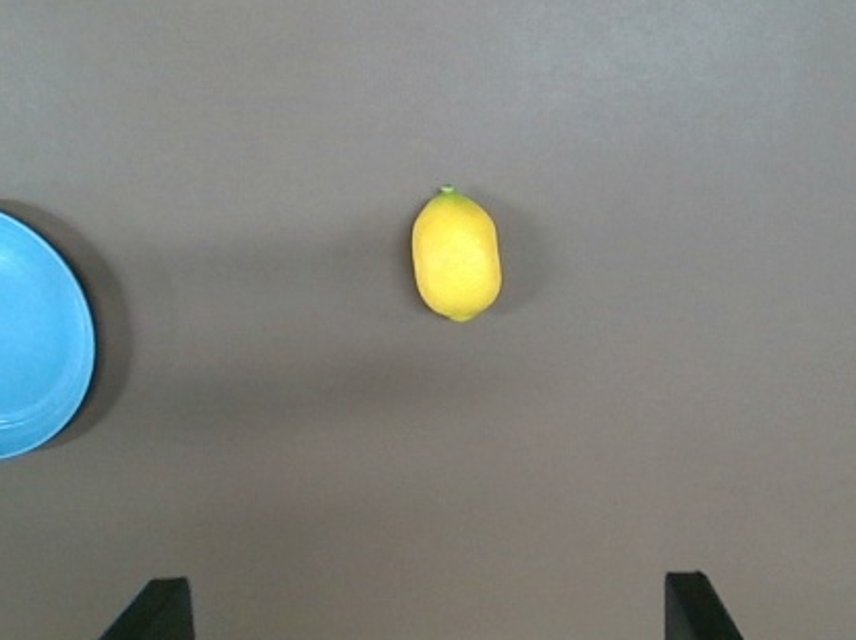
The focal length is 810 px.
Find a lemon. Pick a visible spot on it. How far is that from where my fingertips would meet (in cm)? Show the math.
Where the fingertips would meet: pixel (430, 585), depth ~ 16.4 cm
Lemon: pixel (459, 264), depth ~ 53.0 cm
Ahead = object depth - fingertip depth = 53.0 - 16.4 = 36.6 cm
Right of the fingertips ~ -0.5 cm
Down from the fingertips ~ -7.9 cm
Distance = sqrt(ahead**2 + right**2 + down**2) = sqrt(36.6**2 + (-0.5)**2 + (-7.9)**2) = 37.4 cm
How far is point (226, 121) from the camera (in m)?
0.57
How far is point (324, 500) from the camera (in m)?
0.63
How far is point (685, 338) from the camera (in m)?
0.60
